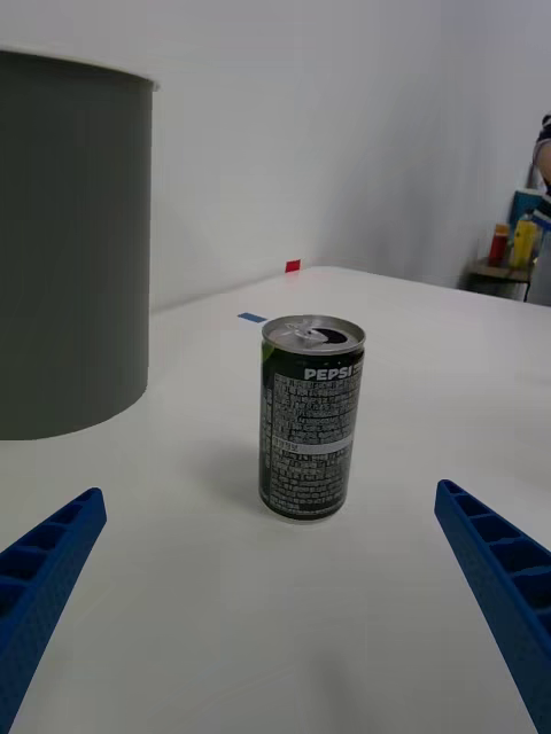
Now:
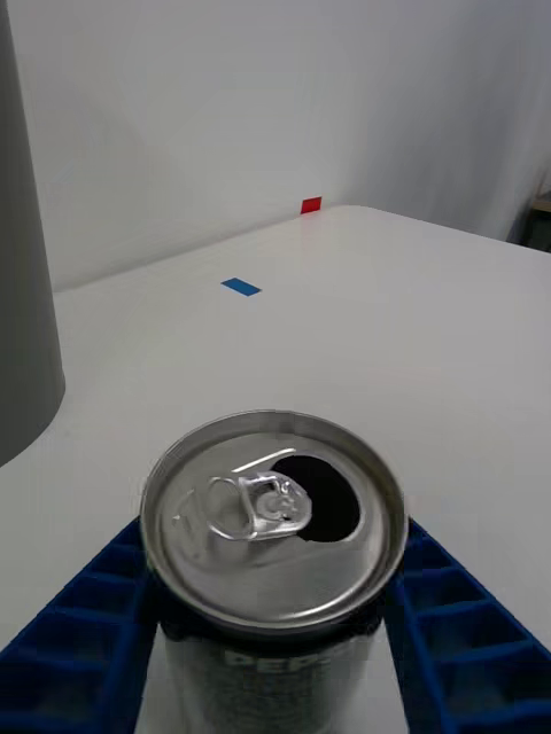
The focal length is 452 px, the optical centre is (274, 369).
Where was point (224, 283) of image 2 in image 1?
[240, 316]
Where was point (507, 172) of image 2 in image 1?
[446, 241]
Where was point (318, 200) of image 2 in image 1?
[298, 262]
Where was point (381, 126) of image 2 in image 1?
[342, 206]
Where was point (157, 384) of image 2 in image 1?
[210, 371]
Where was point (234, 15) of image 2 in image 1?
[239, 135]
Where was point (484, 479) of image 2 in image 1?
[431, 408]
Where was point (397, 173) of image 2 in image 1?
[357, 241]
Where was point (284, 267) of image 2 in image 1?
[280, 305]
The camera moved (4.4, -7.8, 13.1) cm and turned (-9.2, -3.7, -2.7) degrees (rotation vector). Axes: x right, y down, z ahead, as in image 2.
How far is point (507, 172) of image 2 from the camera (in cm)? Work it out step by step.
Same point in image 1: (446, 241)
Lens distortion: small
With the camera's turn undone = (446, 241) rotated by (9.2, 3.7, 2.7) degrees = (500, 163)
Disparity in y = 163 − 172 = -9 px, too small to triangulate
Depth by eye ≈ 114.9 cm
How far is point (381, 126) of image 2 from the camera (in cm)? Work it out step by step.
Same point in image 1: (342, 206)
Lens distortion: small
With the camera's turn undone = (342, 206) rotated by (9.2, 3.7, 2.7) degrees = (389, 120)
Disparity in x = 389 − 381 = 8 px, too small to triangulate
Depth by eye ≈ 65.9 cm
